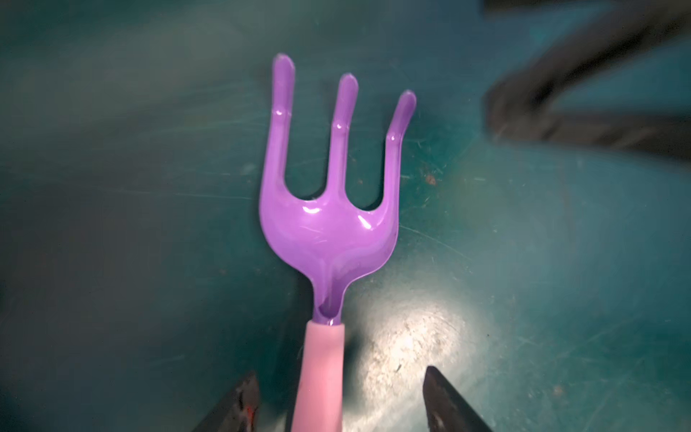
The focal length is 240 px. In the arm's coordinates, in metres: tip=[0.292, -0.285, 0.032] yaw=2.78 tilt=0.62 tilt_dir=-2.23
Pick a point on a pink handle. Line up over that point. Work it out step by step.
Pink handle: at (321, 373)
Going straight down, the gripper lands at: (336, 354)
Error right in the image ≈ -0.007 m
Error up in the image ≈ -0.006 m
Image right, in the arm's axes = (cos(yaw), sin(yaw)) = (cos(2.78), sin(2.78)) = (-0.935, 0.354)
Image up, in the arm's axes = (-sin(yaw), cos(yaw)) = (-0.354, -0.935)
Move = error right × image right + error up × image up = -0.007 × (-0.935, 0.354) + (-0.006) × (-0.354, -0.935) = (0.009, 0.003) m
Target = tip + move = (0.292, -0.285) + (0.009, 0.003) = (0.301, -0.282) m
Distance to move = √(0.009² + 0.003²) = 0.009 m
Lined up before the move (within 0.02 m)? 0.009 < 0.02, so yes
